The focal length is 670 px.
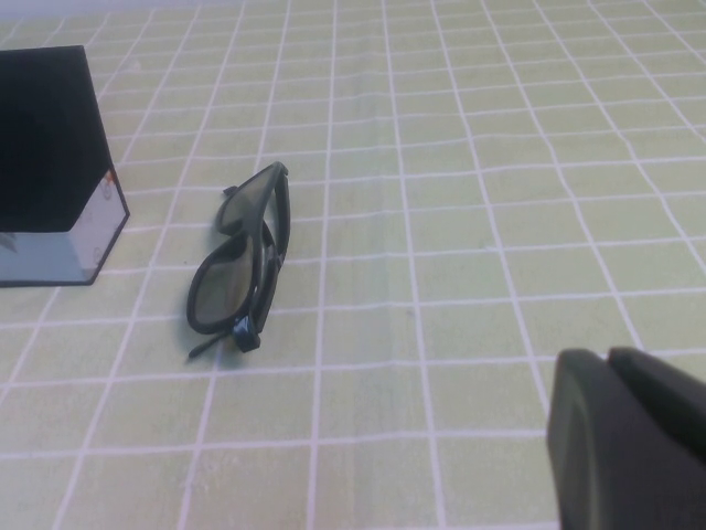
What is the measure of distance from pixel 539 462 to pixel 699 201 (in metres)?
0.203

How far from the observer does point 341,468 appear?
26.2 centimetres

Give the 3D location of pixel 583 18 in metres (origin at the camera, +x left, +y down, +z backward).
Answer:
(-0.204, -0.229, -0.592)

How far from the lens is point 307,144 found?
1.473 ft

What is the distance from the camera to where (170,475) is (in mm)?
266

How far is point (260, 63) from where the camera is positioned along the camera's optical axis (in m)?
0.569

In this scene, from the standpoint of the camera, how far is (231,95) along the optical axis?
52.1 centimetres

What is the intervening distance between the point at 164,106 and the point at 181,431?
30.9 centimetres

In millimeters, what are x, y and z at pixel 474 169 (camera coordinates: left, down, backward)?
(-76, -67, -408)

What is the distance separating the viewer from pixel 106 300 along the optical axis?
0.349 metres

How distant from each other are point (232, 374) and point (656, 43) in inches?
17.44

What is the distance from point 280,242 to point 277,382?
3.91 inches

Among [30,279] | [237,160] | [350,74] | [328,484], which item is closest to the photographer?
[328,484]

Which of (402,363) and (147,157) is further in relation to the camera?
(147,157)

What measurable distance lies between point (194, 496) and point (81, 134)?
0.702 feet

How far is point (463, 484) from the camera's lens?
25.4 cm

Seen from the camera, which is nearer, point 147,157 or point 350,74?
point 147,157

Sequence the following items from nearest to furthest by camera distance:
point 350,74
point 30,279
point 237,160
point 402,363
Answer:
point 402,363 < point 30,279 < point 237,160 < point 350,74

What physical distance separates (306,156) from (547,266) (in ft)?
0.578

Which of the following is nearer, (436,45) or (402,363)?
(402,363)

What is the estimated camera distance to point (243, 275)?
1.162 feet

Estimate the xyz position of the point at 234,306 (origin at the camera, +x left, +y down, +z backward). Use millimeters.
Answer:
(59, 14, -337)

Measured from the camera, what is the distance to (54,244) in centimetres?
34.8
